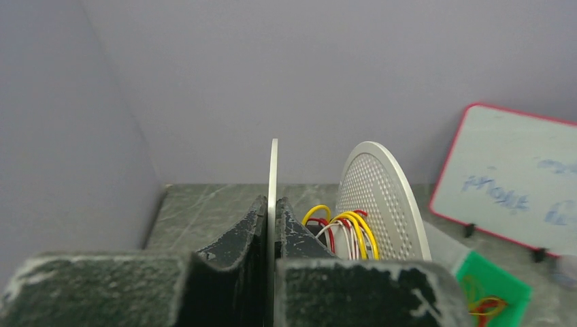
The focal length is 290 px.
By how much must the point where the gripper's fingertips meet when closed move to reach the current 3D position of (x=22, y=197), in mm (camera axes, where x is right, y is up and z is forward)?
(-386, -31, 280)

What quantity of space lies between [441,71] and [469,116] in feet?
0.479

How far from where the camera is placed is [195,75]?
0.674 m

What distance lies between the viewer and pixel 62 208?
50.3 cm

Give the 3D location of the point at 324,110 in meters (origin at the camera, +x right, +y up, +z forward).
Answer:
(0.092, 0.135, 0.729)

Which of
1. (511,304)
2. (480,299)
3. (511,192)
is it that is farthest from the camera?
(511,192)

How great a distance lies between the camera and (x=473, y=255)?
629 millimetres

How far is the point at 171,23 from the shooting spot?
1.953ft

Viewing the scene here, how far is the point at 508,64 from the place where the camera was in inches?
25.27

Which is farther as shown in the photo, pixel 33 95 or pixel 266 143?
pixel 266 143

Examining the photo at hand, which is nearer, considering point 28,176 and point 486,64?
point 28,176

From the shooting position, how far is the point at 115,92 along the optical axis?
667 mm

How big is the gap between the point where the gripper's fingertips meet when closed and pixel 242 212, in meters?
0.691

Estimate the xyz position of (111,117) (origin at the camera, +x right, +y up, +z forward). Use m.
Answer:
(-0.393, 0.106, 0.649)

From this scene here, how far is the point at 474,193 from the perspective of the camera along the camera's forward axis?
0.733m

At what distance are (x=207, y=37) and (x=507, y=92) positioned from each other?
0.700 meters

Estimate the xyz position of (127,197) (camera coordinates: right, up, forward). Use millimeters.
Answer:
(-390, -79, 710)

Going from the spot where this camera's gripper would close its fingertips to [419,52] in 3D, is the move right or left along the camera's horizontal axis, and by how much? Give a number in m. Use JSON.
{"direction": "right", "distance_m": 0.290}

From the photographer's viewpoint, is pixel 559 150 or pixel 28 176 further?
pixel 559 150

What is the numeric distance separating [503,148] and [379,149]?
702 mm

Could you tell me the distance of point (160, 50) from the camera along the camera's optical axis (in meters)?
0.634

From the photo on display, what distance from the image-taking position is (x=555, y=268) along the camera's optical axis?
0.658 m

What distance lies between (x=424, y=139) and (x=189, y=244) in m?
0.675

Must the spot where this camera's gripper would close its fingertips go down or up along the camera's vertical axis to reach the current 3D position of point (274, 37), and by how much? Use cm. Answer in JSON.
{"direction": "up", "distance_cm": 28.4}

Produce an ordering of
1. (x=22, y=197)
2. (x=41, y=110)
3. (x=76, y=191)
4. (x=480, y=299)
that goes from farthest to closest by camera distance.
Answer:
(x=480, y=299), (x=76, y=191), (x=41, y=110), (x=22, y=197)

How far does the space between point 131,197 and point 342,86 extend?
58.3 centimetres
